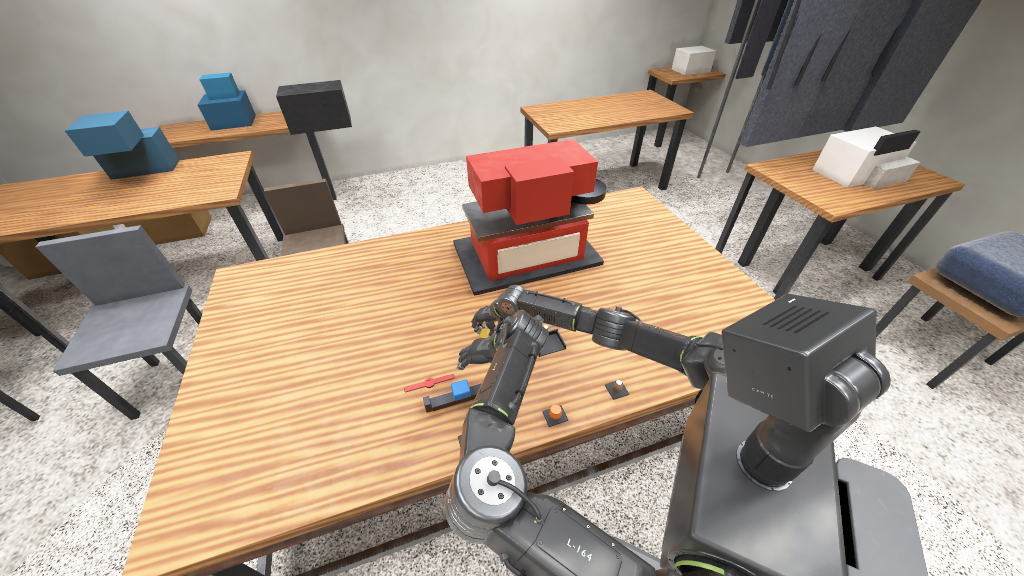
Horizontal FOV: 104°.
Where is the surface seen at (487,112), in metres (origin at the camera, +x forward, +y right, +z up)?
(4.090, -0.250, 1.790)

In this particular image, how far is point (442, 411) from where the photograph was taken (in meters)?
1.27

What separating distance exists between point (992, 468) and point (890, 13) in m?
2.40

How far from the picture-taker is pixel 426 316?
5.176 feet

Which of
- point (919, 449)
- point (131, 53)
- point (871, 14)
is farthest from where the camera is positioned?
point (131, 53)

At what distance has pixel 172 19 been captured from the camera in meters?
2.91

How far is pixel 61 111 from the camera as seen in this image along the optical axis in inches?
119.44

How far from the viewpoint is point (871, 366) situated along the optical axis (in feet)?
1.30

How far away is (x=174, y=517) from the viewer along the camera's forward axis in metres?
1.06

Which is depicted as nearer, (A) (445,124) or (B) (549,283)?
(B) (549,283)

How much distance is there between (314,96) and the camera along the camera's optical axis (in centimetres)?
294.7

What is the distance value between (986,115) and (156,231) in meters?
5.83

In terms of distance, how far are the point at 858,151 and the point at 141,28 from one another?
4.76 metres

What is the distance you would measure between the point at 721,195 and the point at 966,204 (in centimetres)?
154.5

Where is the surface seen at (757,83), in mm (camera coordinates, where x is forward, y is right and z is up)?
(3860, 2364, 1969)

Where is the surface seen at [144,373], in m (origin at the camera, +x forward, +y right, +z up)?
(2.334, -2.139, -0.498)

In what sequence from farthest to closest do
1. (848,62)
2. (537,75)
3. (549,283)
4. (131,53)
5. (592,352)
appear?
(537,75)
(131,53)
(848,62)
(549,283)
(592,352)

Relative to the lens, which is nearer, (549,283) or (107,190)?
(549,283)

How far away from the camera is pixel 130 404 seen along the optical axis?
2.09 metres

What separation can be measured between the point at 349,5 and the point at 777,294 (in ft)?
12.51

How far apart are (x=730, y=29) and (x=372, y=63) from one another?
121.38 inches

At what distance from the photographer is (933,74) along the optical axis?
2.58 meters

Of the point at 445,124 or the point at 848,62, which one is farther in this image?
the point at 445,124
